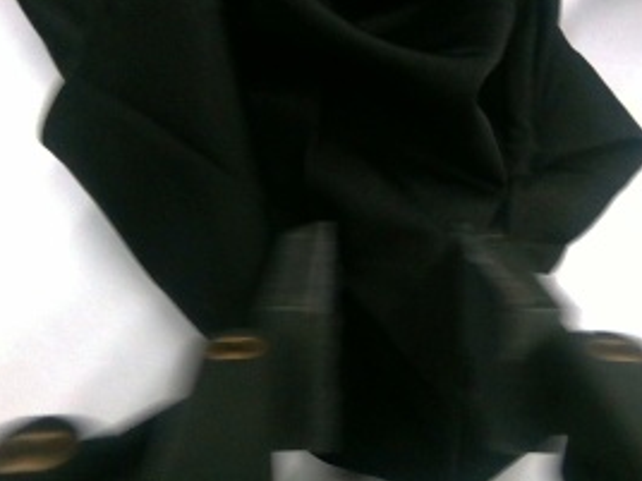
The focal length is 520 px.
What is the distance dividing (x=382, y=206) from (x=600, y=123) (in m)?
0.054

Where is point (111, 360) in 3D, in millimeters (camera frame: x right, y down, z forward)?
(-46, 26, 117)

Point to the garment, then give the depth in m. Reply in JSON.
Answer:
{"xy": [343, 125], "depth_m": 0.100}

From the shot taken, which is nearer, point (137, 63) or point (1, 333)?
point (137, 63)

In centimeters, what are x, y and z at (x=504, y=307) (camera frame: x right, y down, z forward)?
(2.6, 0.9, 7.2)

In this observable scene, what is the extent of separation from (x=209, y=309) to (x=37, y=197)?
0.065 metres

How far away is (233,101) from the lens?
0.094 metres

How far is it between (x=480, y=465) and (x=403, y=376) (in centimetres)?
1.9

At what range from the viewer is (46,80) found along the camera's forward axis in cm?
14.3

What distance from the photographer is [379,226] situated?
95 mm

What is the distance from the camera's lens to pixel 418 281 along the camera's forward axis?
0.093m

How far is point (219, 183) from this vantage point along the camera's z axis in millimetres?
93

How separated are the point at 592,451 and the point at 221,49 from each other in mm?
83

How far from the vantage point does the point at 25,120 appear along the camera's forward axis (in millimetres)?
139

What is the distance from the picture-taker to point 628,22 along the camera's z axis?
0.141m

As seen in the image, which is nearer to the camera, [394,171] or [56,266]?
[394,171]

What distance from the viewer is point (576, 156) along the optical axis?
4.18 inches

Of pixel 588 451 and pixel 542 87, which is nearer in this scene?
pixel 588 451
